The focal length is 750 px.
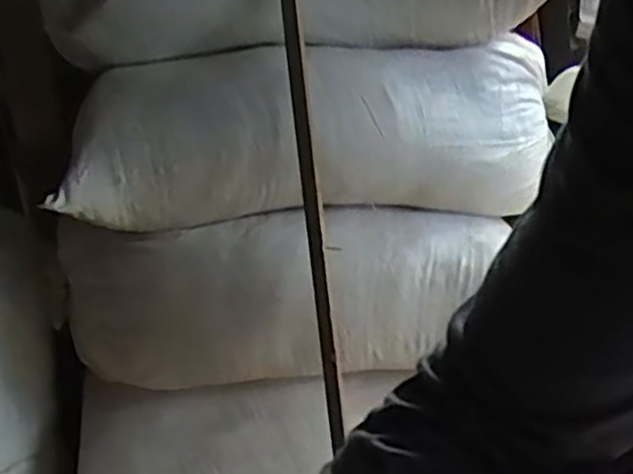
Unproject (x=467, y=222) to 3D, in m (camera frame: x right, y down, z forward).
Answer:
(0.253, -0.024, 1.244)

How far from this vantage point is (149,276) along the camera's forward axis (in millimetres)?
1178

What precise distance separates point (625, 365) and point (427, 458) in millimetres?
91

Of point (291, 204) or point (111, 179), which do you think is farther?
point (291, 204)

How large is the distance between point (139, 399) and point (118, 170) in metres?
0.428

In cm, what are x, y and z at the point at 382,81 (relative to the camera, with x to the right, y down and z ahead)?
(10.2, -24.2, 116.3)

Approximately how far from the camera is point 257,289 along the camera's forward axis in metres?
1.131

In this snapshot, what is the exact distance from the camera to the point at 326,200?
1.175 metres

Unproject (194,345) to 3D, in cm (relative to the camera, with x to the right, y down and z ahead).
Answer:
(-18.7, 16.6, 115.2)

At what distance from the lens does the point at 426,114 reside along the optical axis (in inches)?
46.04

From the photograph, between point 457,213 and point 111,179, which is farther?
point 457,213

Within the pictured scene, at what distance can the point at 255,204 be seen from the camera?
1181 millimetres

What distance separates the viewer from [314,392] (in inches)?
50.46

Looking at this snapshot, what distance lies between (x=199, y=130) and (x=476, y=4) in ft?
1.544

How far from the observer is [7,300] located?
1.338 m

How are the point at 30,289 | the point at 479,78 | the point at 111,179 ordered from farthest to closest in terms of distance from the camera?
the point at 30,289
the point at 479,78
the point at 111,179

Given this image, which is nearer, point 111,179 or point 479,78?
point 111,179

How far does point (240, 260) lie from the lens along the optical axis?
1170 mm

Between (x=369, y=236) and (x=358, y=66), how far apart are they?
266 mm

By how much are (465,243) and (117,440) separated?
683 mm

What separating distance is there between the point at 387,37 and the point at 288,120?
0.713ft

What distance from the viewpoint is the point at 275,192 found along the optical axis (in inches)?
46.32

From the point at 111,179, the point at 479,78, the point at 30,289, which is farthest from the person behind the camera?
the point at 30,289
